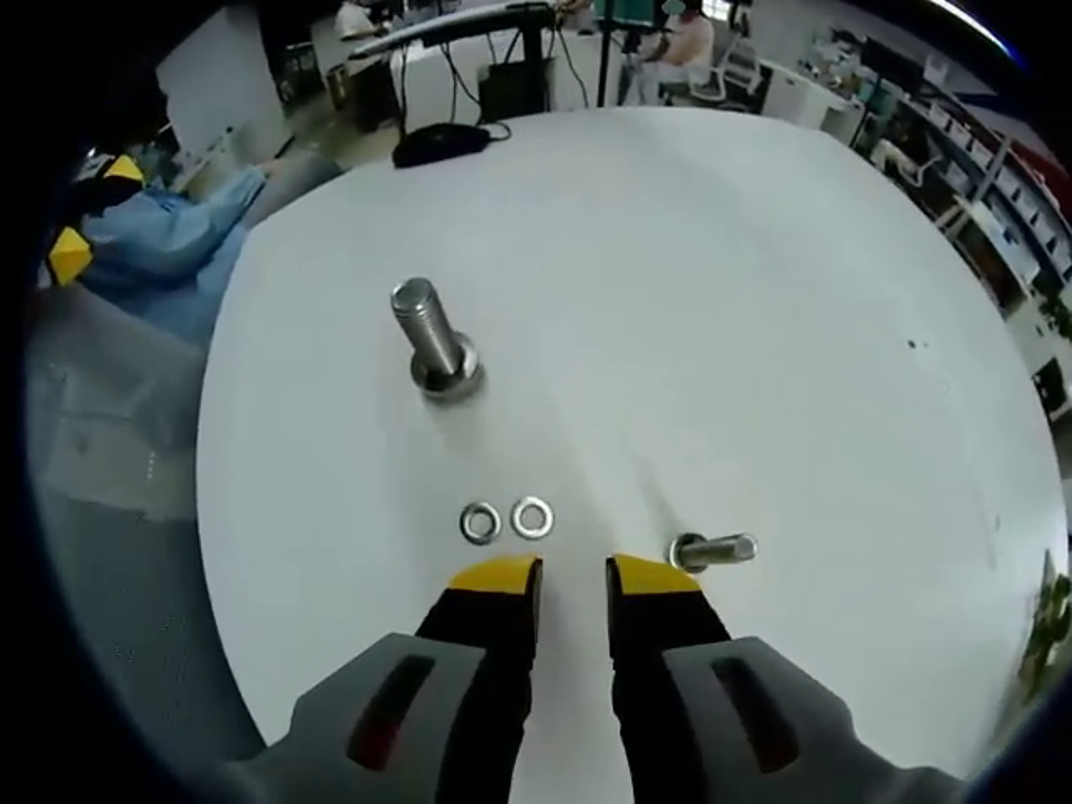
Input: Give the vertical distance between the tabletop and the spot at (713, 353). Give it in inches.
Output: around 0.0in
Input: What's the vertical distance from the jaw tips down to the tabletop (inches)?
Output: around 0.8in
